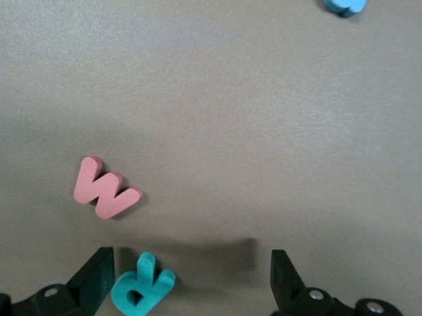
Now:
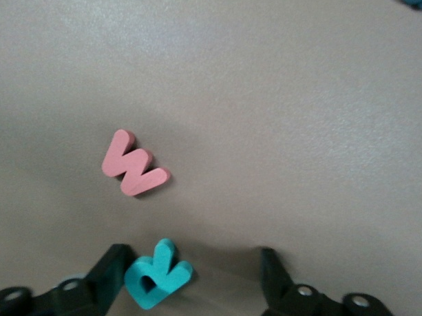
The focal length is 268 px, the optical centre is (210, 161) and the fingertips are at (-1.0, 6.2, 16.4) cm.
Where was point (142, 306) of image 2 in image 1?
out of view
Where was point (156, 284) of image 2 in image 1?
[143, 296]
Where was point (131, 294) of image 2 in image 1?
[120, 309]
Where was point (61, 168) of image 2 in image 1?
[32, 201]
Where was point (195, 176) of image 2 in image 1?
[166, 190]
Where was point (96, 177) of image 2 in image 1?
[69, 205]
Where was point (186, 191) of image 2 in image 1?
[159, 205]
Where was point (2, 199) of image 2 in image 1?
out of view
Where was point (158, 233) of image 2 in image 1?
[139, 248]
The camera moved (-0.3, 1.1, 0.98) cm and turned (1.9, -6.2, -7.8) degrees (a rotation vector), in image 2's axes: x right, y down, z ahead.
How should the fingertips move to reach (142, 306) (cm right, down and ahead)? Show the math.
In image 1: out of view, so can't triangulate
Depth by eye ~ 14.4 cm
Right of the camera = (x - centre x) * depth / focal length = (142 - 210) * 14.4 / 268 = -3.7 cm
Down from the camera = (y - centre y) * depth / focal length = (306 - 161) * 14.4 / 268 = 7.8 cm
From the fingertips = (right, down, depth) - fingertips = (-3.7, 7.8, 14.4) - (-1.0, 6.2, 16.4) = (-2.7, 1.6, -2.0) cm
Between the fingers? maybe
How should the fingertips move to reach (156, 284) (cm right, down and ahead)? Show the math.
In image 1: (143, 296)
Lens distortion: small
Corrected for the turn = (143, 296) rotated by (-1.9, 6.2, 7.8) degrees = (154, 295)
Parallax in y = 295 - 284 = 11 px
Pixels from centre = 295 - 161 = 134 px
Depth = (focal length * move down - pixels from centre * move ahead) / parallax = (268 * 1.1 - 134 * 0.98) / 11 = (294.8 - 131.32) / 11 = 163.48 / 11 = 14.9 cm
Right of the camera = (x - centre x) * depth / focal length = (156 - 210) * 14.9 / 268 = -3.0 cm
Down from the camera = (y - centre y) * depth / focal length = (284 - 161) * 14.9 / 268 = 6.8 cm
From the fingertips = (right, down, depth) - fingertips = (-3.0, 6.8, 14.9) - (-1.0, 6.2, 16.4) = (-2.0, 0.6, -1.5) cm
Between the fingers? yes
